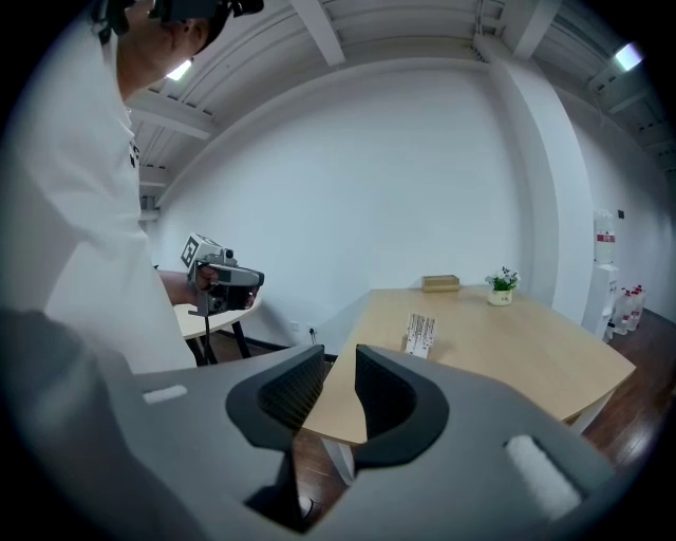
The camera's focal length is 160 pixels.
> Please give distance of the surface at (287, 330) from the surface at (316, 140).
181 centimeters
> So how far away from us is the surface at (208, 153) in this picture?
156 centimeters
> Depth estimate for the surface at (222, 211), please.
161 centimeters
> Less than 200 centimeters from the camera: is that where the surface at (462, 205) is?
yes
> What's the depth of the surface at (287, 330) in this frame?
156 centimeters
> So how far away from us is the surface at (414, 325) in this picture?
44 centimeters
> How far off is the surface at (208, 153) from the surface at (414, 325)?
291 centimeters
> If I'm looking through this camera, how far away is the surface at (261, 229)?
144 centimeters
